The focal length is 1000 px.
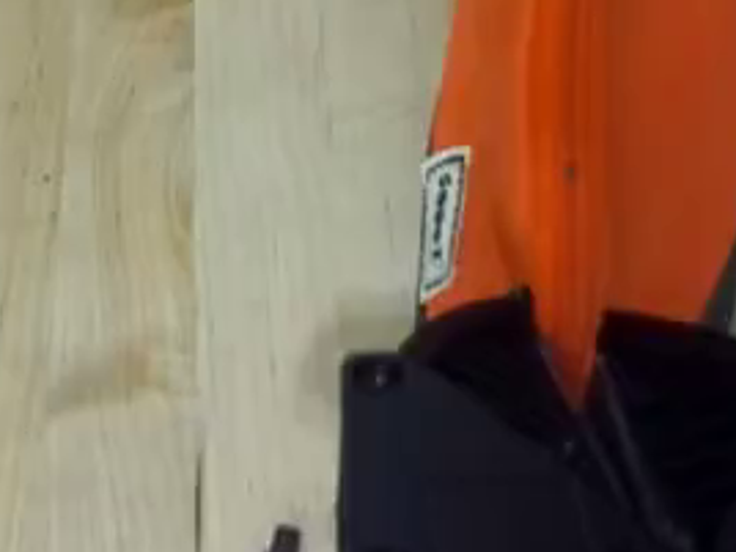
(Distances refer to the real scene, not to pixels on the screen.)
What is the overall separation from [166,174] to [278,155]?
3.8 cm

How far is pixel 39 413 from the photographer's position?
0.29m

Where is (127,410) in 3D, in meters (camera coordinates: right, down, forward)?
(-0.070, 0.039, 0.292)

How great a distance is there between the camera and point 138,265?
31.3 cm

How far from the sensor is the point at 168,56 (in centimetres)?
34.9

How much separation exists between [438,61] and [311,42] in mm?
45

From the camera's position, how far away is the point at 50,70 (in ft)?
1.16

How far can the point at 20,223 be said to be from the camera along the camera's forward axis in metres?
0.33

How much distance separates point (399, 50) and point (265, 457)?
14.4 centimetres

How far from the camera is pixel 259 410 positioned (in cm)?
28.7

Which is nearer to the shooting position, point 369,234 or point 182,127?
point 369,234

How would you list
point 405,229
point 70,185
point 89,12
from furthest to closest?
point 89,12
point 70,185
point 405,229

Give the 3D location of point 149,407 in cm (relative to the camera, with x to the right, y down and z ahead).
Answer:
(-6.4, 3.8, 29.2)

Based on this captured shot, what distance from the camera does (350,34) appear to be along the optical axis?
13.50 inches

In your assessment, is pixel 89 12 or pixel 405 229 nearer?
pixel 405 229

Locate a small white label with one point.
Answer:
(446, 223)

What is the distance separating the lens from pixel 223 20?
1.159 feet

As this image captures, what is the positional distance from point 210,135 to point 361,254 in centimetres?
7.0
